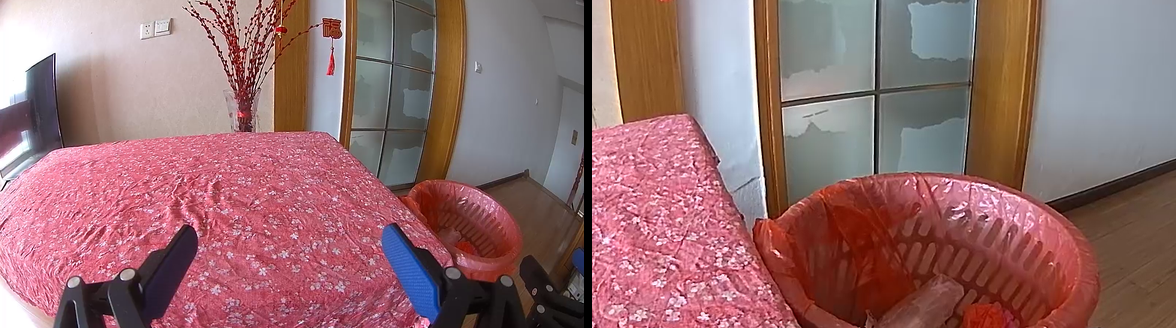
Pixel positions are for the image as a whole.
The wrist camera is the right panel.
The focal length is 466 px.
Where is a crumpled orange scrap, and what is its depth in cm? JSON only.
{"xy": [984, 321], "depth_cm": 50.1}
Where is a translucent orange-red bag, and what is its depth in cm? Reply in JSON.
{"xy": [935, 272], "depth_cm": 55.2}
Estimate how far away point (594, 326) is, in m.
0.259
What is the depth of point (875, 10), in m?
1.564
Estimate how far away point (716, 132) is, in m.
1.176
